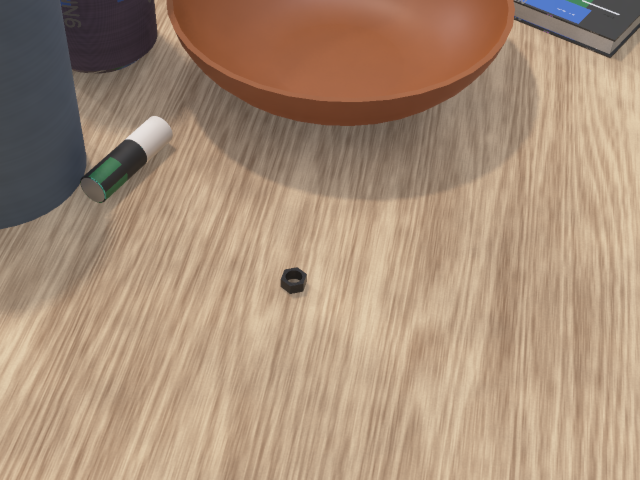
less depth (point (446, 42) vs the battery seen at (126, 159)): the battery seen at (126, 159)
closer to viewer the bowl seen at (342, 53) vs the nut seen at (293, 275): the nut
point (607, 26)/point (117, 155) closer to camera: point (117, 155)
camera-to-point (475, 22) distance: 21.3 in
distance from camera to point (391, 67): 21.4 in
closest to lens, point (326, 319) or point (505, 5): point (326, 319)
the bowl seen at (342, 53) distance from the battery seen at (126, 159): 5.4 in
